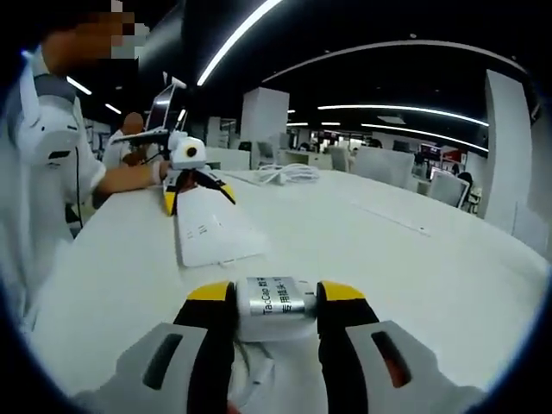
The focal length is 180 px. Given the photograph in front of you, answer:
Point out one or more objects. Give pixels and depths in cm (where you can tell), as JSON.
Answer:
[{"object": "strip", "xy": [210, 231]}, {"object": "charger", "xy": [274, 296], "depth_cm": 10.2}, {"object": "tabletop", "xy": [414, 276], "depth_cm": 16.9}]

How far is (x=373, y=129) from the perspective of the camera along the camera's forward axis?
4.66 m

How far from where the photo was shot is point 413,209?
0.47 m

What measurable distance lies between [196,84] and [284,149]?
319.3cm

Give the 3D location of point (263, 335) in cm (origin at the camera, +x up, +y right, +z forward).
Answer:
(-8.0, -0.8, 9.3)

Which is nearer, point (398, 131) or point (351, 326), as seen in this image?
point (351, 326)

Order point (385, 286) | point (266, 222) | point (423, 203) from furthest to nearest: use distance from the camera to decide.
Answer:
point (423, 203), point (266, 222), point (385, 286)

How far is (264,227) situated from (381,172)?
3.667 ft

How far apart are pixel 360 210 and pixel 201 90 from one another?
235.80 inches

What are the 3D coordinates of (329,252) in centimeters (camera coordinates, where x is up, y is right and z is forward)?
(-6.1, 7.0, 22.8)

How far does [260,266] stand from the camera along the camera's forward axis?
0.19m

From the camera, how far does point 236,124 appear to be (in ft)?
17.69

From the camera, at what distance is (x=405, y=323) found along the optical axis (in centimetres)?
10.6

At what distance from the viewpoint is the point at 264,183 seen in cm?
56.6

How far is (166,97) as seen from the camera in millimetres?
679

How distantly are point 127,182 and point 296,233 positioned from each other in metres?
0.48

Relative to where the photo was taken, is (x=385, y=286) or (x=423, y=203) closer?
(x=385, y=286)

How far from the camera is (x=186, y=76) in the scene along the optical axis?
338.4 centimetres
